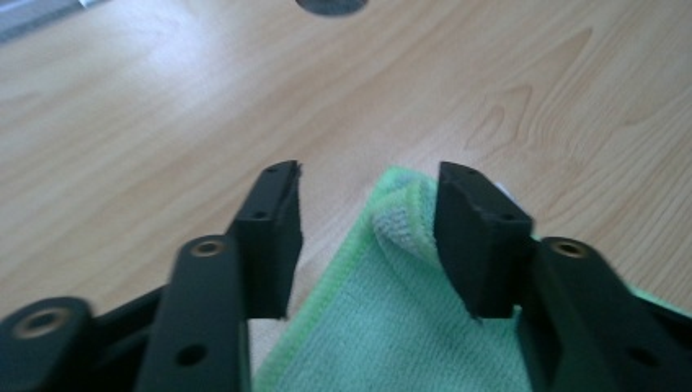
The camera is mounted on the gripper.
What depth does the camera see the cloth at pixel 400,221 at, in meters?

0.134 meters

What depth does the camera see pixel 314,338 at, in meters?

0.135 meters

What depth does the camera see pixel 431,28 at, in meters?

0.218 meters

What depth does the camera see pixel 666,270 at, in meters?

0.151 meters

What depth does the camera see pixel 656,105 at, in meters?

0.194 meters

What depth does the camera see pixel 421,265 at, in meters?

0.140 meters

